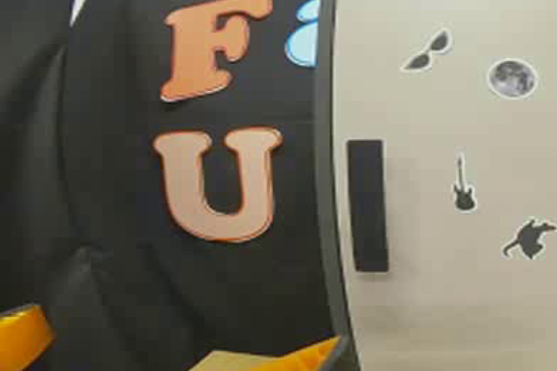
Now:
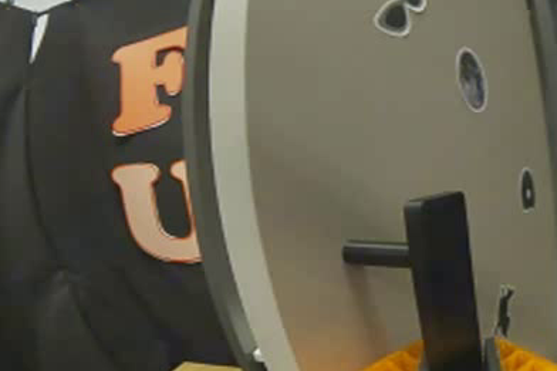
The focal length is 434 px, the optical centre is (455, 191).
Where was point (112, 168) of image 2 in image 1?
[156, 136]
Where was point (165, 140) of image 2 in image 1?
[222, 107]
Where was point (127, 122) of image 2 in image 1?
[177, 88]
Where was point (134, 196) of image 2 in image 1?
[177, 167]
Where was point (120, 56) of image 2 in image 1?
[174, 18]
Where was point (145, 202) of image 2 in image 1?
[190, 174]
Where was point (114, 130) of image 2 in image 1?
[161, 95]
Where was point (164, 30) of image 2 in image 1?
out of view
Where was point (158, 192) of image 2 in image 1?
[207, 163]
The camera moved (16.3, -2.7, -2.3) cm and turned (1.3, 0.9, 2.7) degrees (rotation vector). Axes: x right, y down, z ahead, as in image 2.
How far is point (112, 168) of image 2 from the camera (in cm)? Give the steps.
Match in image 1: (156, 136)
Lens distortion: too large to triangulate
Estimated depth ~ 82.1 cm
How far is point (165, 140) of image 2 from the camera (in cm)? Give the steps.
Match in image 1: (222, 107)
Lens distortion: too large to triangulate
Estimated depth ~ 84.4 cm
